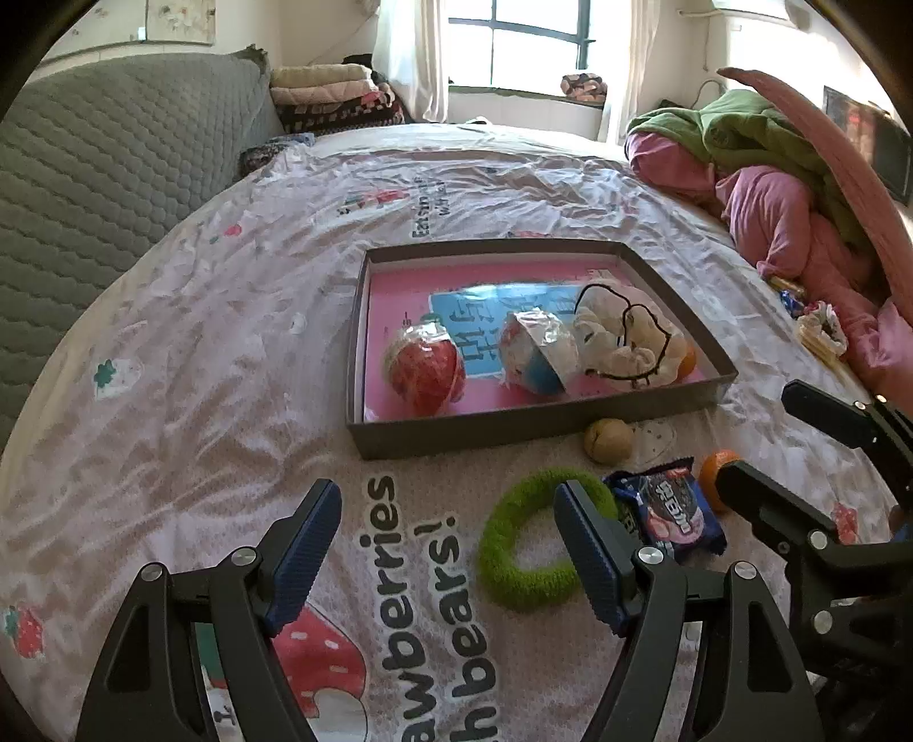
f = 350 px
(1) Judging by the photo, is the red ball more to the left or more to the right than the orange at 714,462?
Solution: left
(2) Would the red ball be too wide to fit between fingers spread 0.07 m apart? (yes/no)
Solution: no
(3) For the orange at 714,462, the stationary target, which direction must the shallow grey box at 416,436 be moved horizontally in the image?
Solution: right
